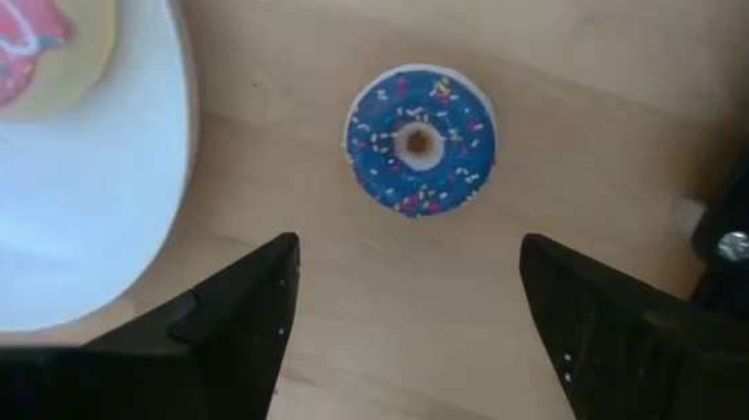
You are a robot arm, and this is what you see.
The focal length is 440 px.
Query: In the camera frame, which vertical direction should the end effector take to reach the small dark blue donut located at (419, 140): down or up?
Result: up
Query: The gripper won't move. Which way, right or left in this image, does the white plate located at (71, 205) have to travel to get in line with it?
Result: right
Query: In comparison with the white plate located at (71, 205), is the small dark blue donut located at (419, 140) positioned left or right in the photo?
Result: right
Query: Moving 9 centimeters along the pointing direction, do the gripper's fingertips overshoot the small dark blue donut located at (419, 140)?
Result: yes
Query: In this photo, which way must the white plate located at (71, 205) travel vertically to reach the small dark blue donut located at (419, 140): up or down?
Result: up
